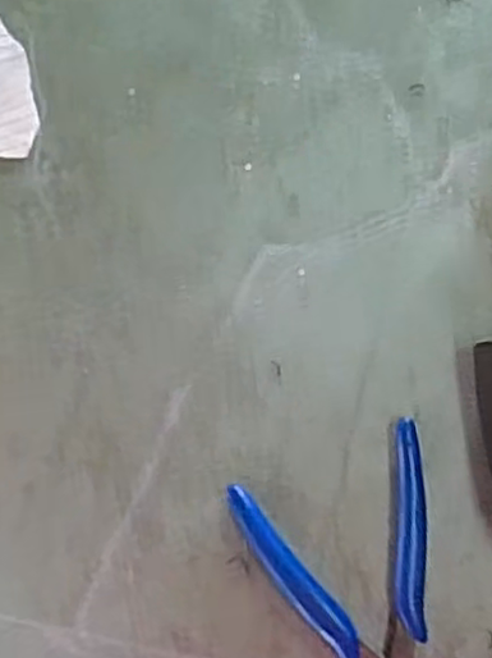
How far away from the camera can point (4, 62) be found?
0.419 m

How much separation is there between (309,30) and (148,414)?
0.665 ft

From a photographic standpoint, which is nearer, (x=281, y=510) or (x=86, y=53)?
(x=281, y=510)

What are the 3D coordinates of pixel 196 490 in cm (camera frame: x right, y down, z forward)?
(-2.0, 7.1, 38.3)

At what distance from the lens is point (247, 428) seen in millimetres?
384

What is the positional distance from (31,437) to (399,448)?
165 mm

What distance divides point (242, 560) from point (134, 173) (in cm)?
18.6

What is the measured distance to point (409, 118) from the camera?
1.290ft

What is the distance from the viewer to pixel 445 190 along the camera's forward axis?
1.261 feet

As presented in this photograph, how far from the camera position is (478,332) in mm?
375

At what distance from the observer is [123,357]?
0.395m

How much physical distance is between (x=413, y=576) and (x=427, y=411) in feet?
0.232

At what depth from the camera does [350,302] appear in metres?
0.384

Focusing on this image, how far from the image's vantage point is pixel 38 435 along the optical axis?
1.292 feet

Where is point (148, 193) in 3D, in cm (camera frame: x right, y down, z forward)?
(-4.5, -6.6, 40.5)

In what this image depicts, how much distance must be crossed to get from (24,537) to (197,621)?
0.277 ft

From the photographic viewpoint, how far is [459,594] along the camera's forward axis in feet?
1.181

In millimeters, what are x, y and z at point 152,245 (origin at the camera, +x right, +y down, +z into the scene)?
(-43, -41, 402)

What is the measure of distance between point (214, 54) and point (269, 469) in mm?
204

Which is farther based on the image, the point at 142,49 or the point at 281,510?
the point at 142,49
